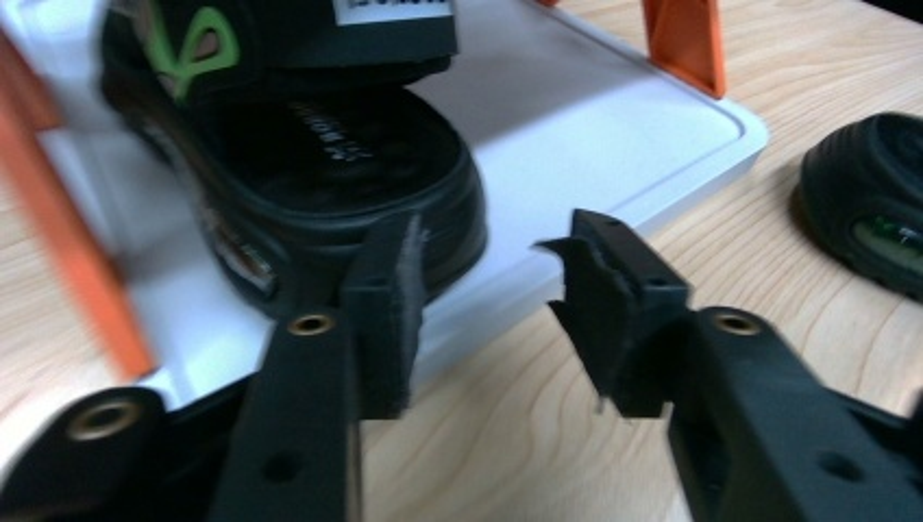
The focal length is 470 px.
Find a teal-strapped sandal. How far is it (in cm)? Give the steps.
Position in the image: (871, 207)
Opposite edges: (858, 122), (858, 272)
Size in pixels = 272 − 122 = 150 px
Physical size ≈ 5.5 cm
Depth = focal length × physical size ÷ size in pixels = 470 × 5.5 ÷ 150 = 17.2 cm
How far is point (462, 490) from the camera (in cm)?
10.9
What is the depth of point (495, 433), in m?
0.12
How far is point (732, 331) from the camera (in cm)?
7.2
